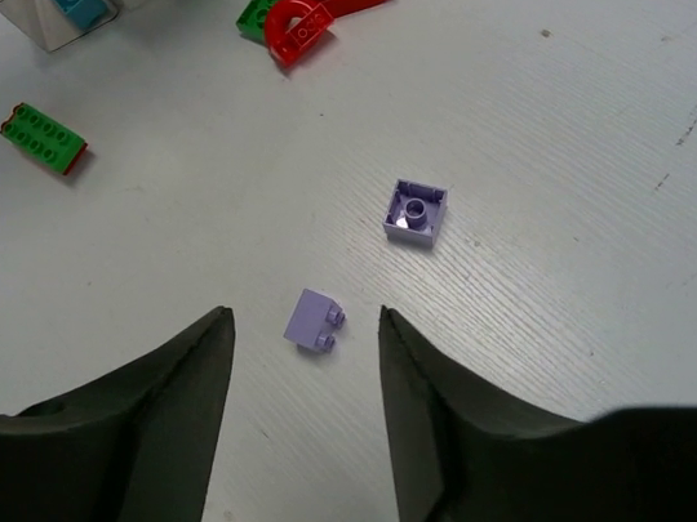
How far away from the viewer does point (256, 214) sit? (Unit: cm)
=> Around 35.3 centimetres.
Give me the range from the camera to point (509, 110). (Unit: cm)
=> Around 34.1 centimetres.
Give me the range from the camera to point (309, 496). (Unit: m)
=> Around 0.297 metres.
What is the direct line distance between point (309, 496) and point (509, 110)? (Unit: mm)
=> Around 277 millimetres.
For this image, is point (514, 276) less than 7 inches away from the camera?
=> Nope.
